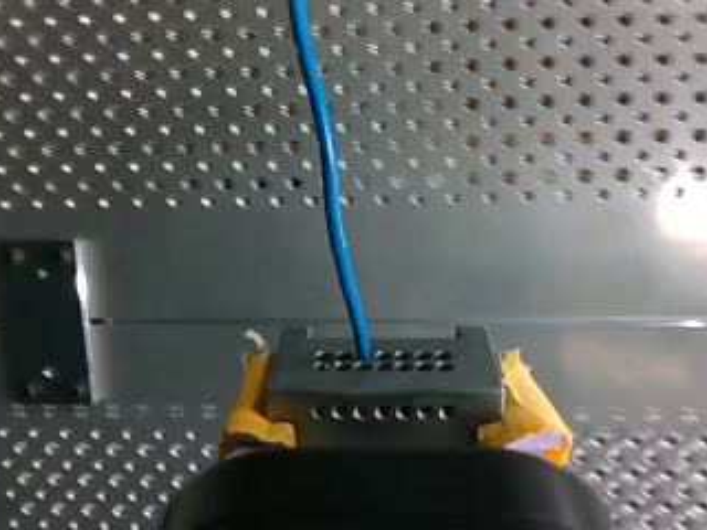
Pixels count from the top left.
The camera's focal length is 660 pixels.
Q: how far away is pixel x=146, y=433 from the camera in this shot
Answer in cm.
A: 41 centimeters
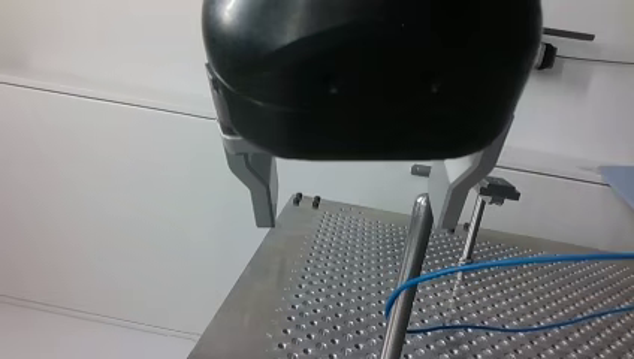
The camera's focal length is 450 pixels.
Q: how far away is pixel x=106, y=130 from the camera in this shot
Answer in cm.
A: 124 centimeters
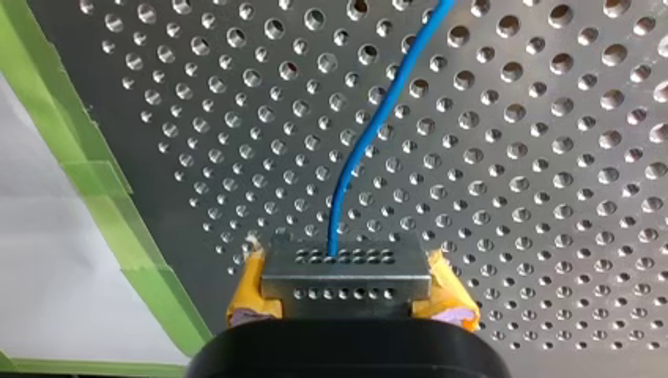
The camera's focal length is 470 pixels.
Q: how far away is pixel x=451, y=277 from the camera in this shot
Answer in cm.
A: 12 centimeters
